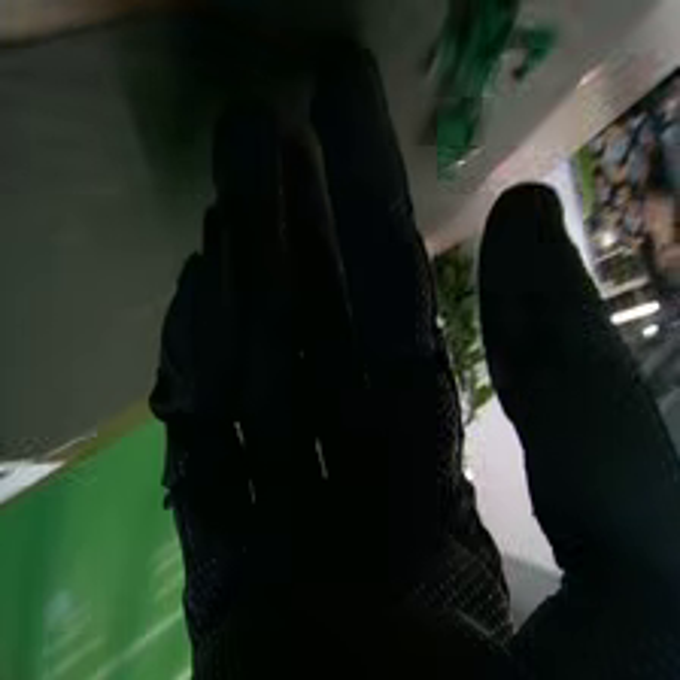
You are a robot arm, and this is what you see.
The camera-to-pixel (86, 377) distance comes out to 218mm.
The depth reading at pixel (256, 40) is 100mm.
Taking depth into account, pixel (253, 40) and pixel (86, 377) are 193mm apart.
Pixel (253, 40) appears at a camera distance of 99mm.
